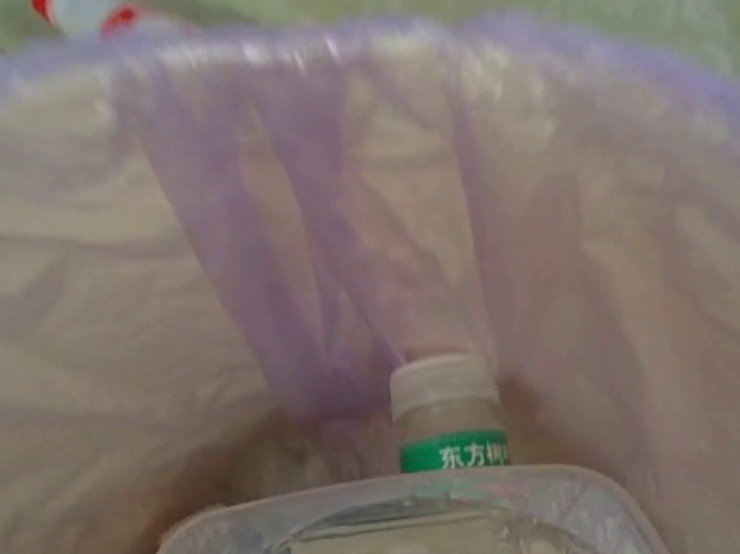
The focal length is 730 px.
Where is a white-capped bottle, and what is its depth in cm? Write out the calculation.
Position in the image: (446, 404)
Edges: (395, 422), (499, 406)
Size in the image = √((499 - 395)² + (422 - 406)²) = 105 px
True size ≈ 3.6 cm
Distance from the camera = focal length × true size / size in the image = 730 × 3.6 / 105 = 25.0 cm
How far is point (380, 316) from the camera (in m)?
0.215
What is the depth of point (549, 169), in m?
0.123
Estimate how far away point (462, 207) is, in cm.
14.3
